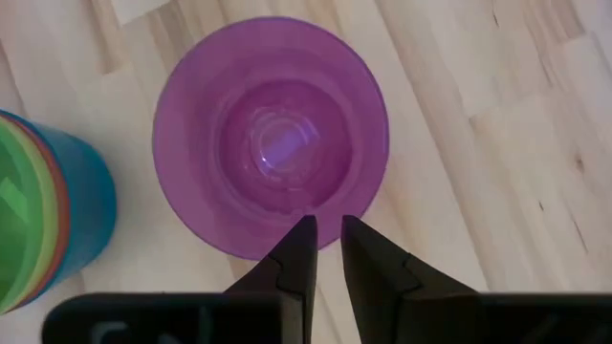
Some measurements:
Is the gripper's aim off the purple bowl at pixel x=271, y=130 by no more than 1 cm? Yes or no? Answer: no
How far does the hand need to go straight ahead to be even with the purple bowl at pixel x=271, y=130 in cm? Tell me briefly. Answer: Still 9.8 cm.
